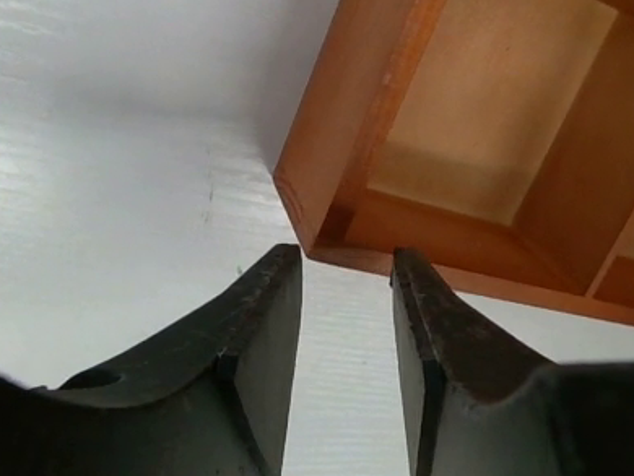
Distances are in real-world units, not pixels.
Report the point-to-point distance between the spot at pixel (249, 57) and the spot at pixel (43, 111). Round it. 6 cm
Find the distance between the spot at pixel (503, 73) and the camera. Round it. 20 cm
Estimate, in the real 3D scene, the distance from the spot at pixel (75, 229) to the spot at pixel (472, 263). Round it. 11 cm
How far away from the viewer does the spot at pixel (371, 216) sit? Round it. 18 cm
